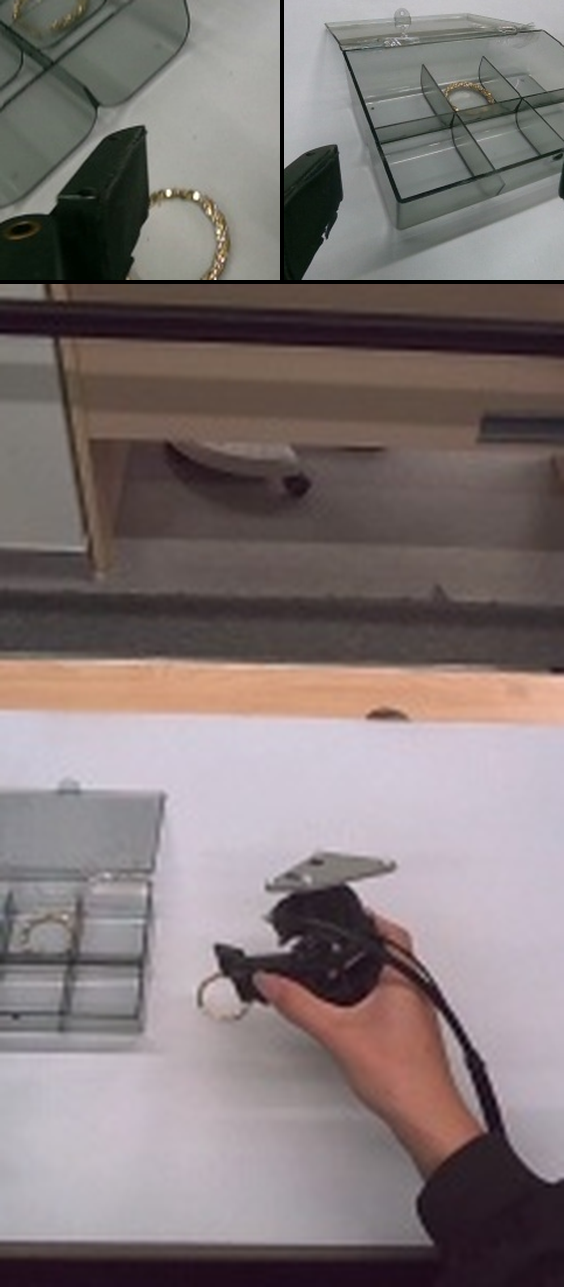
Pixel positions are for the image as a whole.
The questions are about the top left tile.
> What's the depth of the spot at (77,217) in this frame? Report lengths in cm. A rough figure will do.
Approximately 7 centimetres.
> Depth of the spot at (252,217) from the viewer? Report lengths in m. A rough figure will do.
Approximately 0.14 metres.
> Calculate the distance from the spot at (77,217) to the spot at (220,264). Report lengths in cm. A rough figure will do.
Approximately 8 centimetres.
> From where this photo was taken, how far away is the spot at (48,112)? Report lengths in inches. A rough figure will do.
Approximately 6 inches.
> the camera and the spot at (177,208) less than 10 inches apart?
Yes.
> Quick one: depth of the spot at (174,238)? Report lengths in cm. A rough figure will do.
Approximately 14 centimetres.
